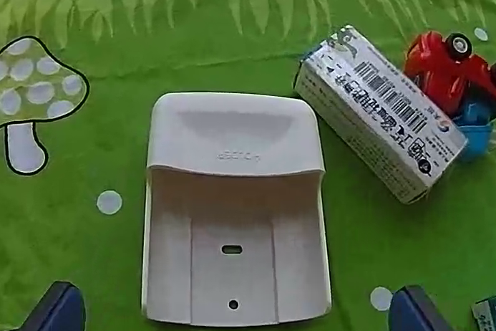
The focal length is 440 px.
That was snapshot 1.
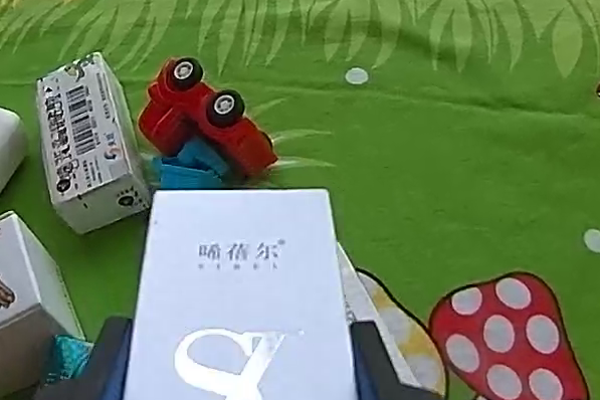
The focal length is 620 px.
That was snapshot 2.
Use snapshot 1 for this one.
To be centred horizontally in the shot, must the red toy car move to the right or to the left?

Left

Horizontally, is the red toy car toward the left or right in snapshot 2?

Left

